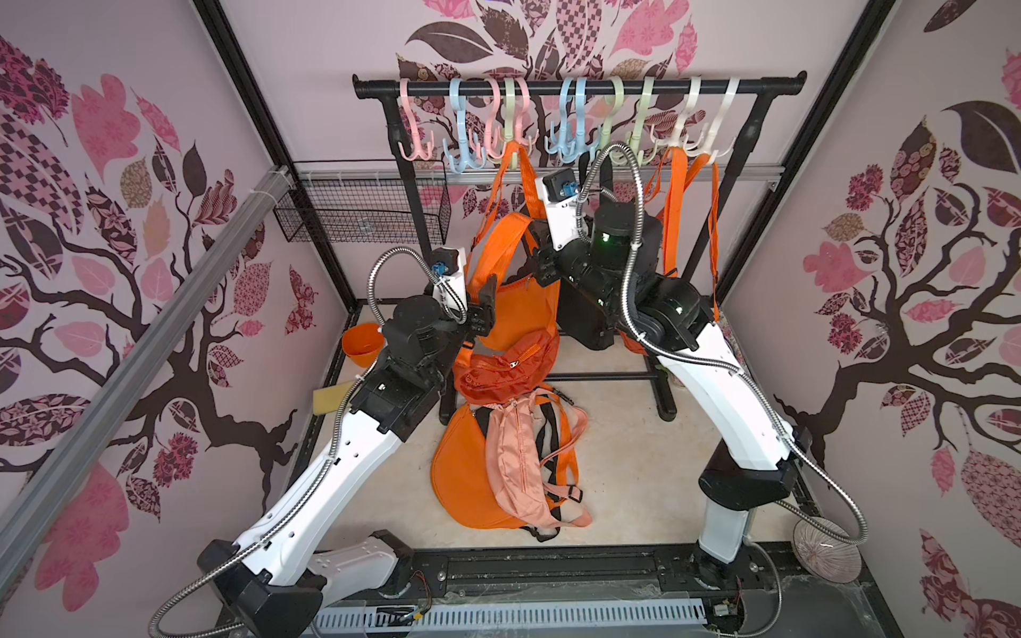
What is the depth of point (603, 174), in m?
0.641
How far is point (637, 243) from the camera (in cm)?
38.5
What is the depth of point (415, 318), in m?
0.449
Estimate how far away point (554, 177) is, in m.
0.442
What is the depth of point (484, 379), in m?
0.777
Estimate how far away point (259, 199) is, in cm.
79.7
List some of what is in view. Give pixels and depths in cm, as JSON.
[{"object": "black wire basket", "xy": [415, 210], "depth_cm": 71.6}]
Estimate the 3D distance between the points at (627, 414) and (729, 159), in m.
0.598
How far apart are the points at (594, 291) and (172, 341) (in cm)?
63.5
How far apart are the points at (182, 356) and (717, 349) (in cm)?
83.3
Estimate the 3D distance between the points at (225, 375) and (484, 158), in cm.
63.7
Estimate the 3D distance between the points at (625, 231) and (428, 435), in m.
0.737
